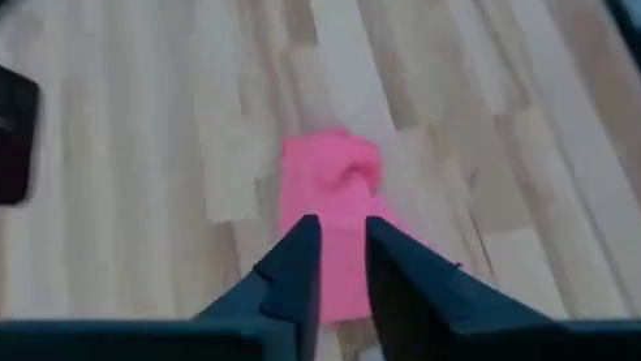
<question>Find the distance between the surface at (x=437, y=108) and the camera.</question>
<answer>Approximately 14.8 inches</answer>
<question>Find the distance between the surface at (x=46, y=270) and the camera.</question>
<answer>Approximately 14.0 inches</answer>
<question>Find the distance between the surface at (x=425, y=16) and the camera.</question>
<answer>Approximately 15.8 inches</answer>
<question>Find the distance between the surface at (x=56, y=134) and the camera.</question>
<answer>Approximately 15.3 inches</answer>
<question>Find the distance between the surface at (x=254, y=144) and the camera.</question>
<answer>Approximately 14.8 inches</answer>
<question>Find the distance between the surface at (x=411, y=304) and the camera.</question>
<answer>Approximately 2.9 inches</answer>
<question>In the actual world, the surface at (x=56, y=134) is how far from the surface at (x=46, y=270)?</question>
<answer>Approximately 4.9 inches</answer>
